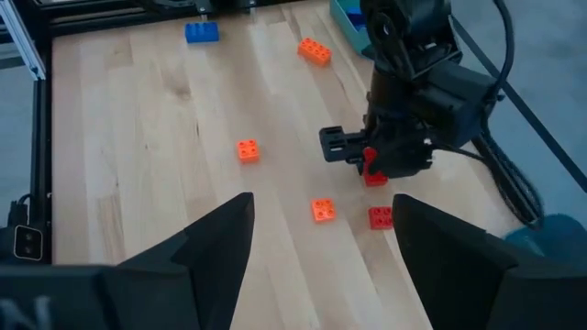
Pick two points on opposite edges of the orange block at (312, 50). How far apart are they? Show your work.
Actual span ~ 7.0 cm
Opposite edges: (300, 43), (329, 60)
Span in pixels = sqrt((329 - 300)**2 + (60 - 43)**2) = 34 px
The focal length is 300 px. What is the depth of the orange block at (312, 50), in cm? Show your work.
Depth = focal length * actual span / span in pixels = 300 * 7.0 / 34 = 61.8 cm
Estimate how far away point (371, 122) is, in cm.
39.5
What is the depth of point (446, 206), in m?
0.49
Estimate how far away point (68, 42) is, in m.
0.57
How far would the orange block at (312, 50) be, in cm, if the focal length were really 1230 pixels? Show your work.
Depth = focal length * actual span / span in pixels = 1230 * 7.0 / 34 = 253.2 cm
